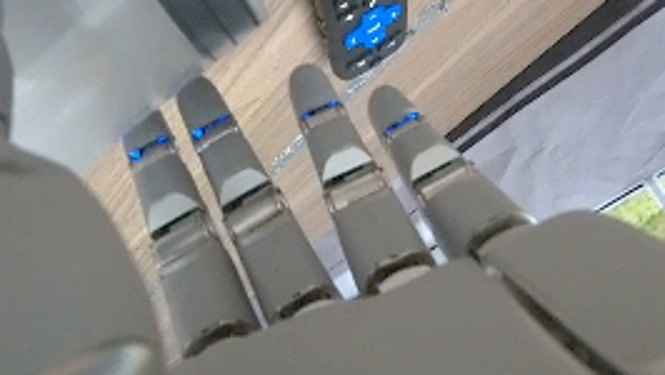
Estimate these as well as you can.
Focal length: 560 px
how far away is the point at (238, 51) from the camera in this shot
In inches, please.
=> 9.3 inches
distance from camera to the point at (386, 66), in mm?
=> 346 millimeters
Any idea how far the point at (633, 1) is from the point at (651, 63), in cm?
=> 5.1 centimeters
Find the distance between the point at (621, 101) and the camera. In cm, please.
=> 49.8 centimeters
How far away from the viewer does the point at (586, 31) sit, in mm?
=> 509 millimeters
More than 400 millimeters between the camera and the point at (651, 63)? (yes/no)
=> yes
